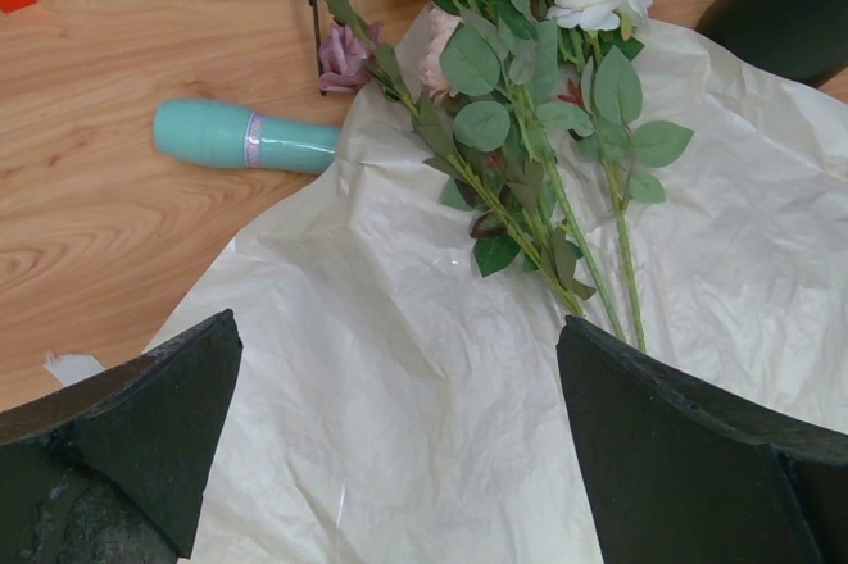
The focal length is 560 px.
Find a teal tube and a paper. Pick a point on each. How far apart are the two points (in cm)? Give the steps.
Teal tube: pixel (211, 133), depth: about 35.6 cm
Paper: pixel (395, 454), depth: about 33.9 cm
Gap in the image plane: about 23.3 cm
Depth gap = 35.6 - 33.9 = 1.7 cm
Total distance = sqrt(gap in the image plane^2 + depth gap^2) = sqrt(23.3^2 + 1.7^2) = 23.4 cm
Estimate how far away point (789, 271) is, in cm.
38.0
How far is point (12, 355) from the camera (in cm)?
36.0
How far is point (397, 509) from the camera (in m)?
0.338
